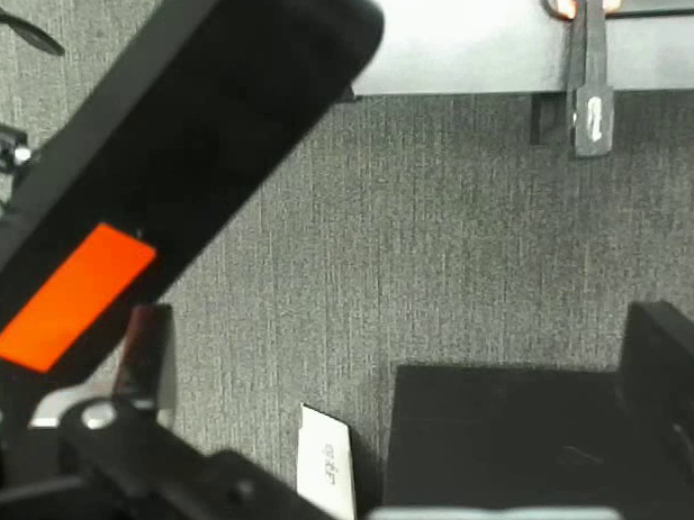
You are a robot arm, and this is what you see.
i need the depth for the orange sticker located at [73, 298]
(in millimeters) about 169mm
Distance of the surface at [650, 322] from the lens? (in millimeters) about 158mm
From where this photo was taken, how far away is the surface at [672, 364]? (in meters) about 0.150m
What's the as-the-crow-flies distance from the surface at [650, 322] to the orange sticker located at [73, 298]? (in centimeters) about 11.3cm
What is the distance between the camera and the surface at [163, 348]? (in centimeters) about 13.5cm
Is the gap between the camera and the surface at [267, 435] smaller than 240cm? yes
